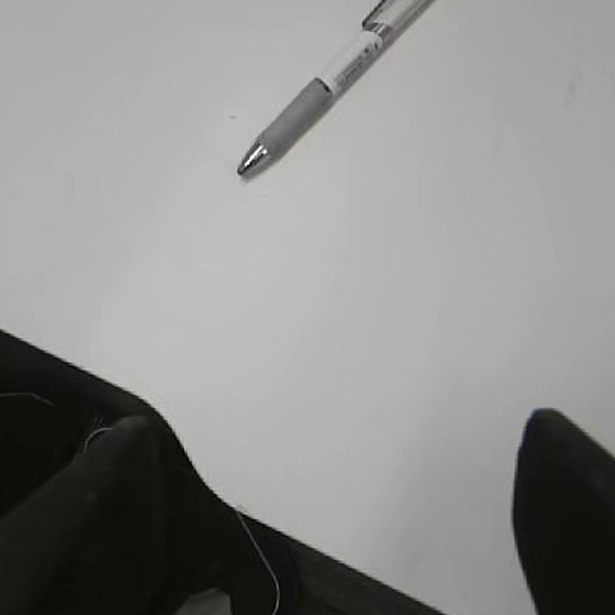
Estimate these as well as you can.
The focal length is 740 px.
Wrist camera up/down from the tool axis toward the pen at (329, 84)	Up.
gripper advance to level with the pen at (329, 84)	24 cm.
